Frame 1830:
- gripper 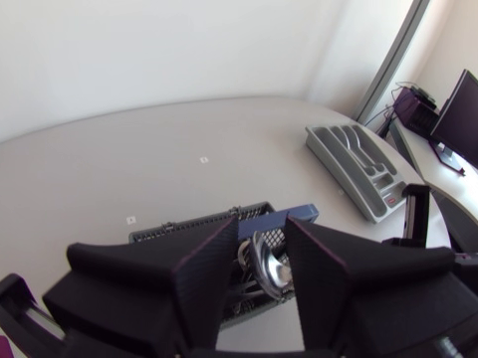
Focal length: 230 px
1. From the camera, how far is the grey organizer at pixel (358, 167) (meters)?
0.587 m.
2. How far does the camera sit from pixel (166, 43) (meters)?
0.529 m.
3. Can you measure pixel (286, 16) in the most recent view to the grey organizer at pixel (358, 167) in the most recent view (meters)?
0.559 m.
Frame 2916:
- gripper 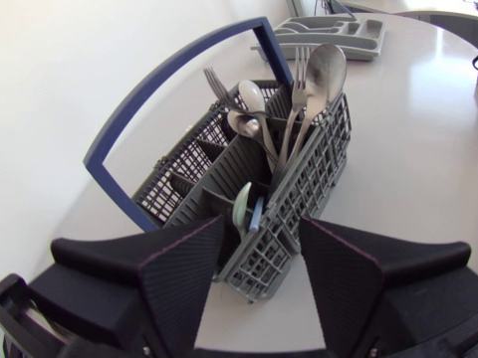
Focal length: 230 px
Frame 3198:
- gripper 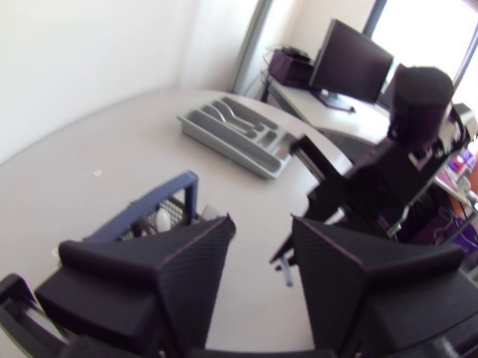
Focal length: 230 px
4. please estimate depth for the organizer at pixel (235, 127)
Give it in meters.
0.763 m.
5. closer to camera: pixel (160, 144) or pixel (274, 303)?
Pixel (274, 303).
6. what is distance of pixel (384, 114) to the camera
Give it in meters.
1.760 m.
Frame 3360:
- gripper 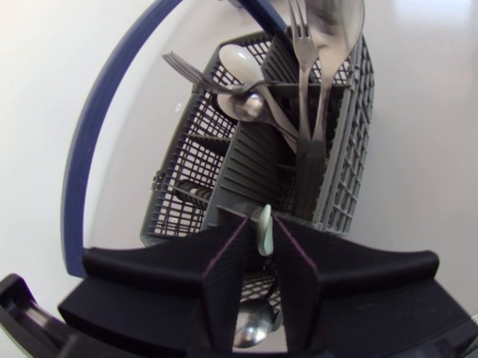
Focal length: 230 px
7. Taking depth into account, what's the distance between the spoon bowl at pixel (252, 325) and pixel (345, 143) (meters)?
0.116 m.
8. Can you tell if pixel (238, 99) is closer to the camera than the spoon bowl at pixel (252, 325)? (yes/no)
No.
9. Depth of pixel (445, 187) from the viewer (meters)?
0.150 m.
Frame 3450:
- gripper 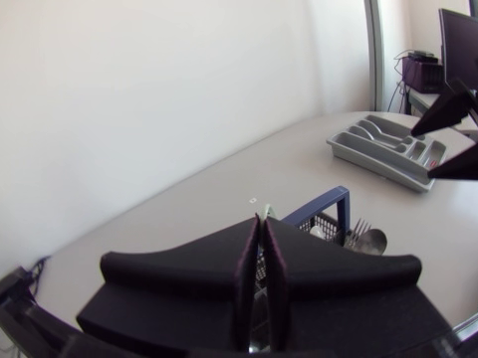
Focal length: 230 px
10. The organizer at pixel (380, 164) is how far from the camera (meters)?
0.524 m.
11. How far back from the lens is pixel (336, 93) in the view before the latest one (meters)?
0.135 m.
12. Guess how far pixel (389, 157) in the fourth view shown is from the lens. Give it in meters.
0.193 m.
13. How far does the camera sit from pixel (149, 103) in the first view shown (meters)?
0.652 m.
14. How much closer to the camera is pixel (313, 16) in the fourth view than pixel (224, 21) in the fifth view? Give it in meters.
0.514 m.
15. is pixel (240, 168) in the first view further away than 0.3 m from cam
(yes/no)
Yes.
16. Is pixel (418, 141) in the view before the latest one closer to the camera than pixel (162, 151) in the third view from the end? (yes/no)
Yes.
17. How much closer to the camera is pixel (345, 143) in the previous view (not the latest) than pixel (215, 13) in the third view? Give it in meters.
0.762 m.
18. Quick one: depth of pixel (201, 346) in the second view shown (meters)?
0.212 m.
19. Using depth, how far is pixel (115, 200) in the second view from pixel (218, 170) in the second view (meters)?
0.100 m.
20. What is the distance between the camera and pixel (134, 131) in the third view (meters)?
0.642 m.
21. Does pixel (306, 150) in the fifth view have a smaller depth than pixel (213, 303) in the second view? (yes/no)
No.
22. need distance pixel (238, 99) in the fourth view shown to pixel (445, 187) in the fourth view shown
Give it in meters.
0.211 m.
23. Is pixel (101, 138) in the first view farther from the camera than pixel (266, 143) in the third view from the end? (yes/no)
No.
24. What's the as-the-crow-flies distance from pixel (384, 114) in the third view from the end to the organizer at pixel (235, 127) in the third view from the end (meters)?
1.764 m.
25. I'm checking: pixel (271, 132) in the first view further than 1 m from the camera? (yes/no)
No.
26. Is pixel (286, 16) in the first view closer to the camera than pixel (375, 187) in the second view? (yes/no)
No.
